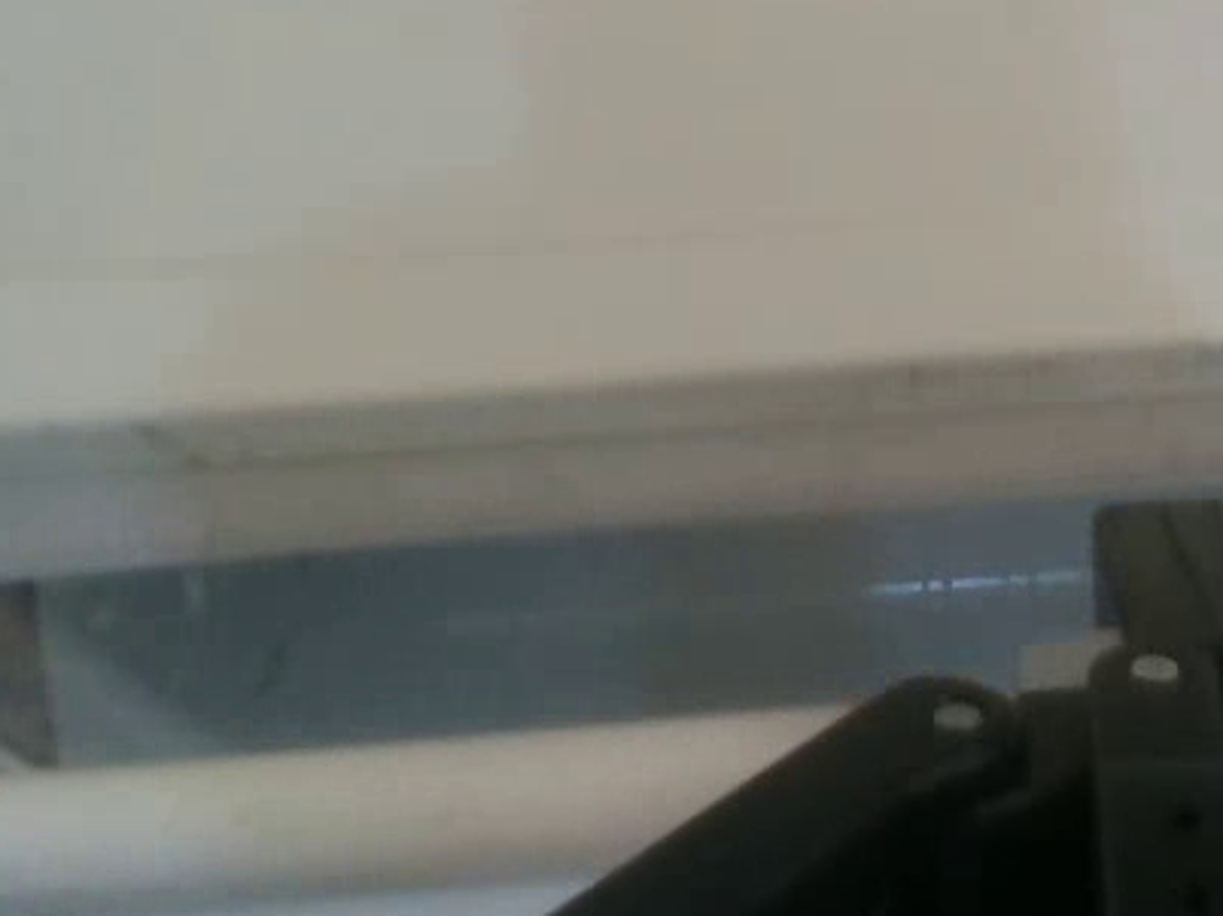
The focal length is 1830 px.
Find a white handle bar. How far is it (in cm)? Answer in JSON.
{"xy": [320, 820], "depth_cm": 22.8}
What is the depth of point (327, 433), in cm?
24.0
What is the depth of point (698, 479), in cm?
25.8
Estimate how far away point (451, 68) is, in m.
0.26
